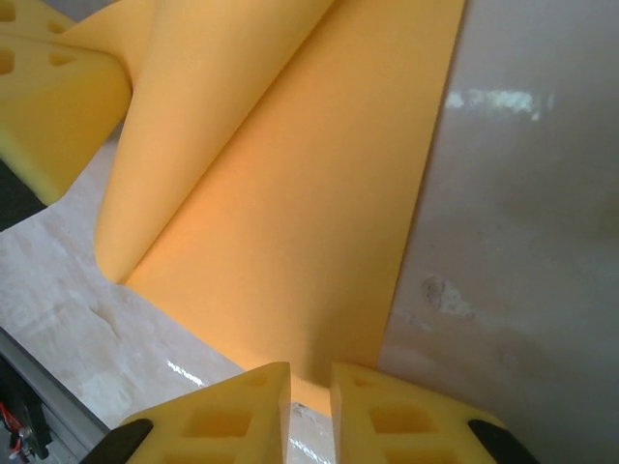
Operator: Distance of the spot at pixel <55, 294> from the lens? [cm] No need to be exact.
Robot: 20 centimetres
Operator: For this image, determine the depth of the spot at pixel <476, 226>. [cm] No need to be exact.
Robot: 6 centimetres
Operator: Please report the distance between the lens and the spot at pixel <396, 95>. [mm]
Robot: 65 millimetres
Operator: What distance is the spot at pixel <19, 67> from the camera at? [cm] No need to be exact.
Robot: 8 centimetres
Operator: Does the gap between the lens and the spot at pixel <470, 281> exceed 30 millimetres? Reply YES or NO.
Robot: YES
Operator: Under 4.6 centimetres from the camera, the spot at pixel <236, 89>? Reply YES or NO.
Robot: NO
